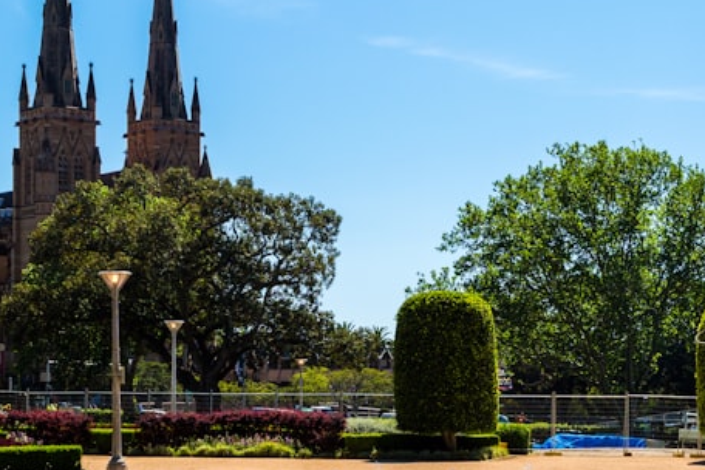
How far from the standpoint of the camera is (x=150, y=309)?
64.0 meters

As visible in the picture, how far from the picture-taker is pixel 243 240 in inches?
2607

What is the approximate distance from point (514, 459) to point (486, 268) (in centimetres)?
2628

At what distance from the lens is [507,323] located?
57649 mm

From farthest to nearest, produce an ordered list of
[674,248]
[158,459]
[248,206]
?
[248,206], [674,248], [158,459]

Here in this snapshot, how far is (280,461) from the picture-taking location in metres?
31.8

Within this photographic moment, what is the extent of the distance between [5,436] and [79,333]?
36117 mm

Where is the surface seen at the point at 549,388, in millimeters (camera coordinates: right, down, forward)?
(10457, 8175, 71911)

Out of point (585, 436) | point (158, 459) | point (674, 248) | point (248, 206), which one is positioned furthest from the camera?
point (248, 206)

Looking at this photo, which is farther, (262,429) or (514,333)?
(514,333)

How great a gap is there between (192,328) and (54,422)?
104ft

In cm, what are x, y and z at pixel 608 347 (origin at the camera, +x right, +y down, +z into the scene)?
(1082, 476, 5748)

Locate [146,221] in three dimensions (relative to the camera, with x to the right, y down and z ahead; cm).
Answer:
(-984, -61, 6468)

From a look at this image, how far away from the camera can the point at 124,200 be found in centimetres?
7242

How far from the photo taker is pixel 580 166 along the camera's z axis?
2257 inches

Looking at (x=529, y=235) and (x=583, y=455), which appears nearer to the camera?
(x=583, y=455)

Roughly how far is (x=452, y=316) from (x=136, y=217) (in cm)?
3497

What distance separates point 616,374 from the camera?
5813 centimetres

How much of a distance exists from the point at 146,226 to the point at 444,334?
3397 centimetres

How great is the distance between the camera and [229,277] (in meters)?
66.1

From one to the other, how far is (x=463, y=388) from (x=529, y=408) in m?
8.38

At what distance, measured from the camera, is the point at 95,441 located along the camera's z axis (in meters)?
34.4

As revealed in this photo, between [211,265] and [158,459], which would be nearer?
[158,459]
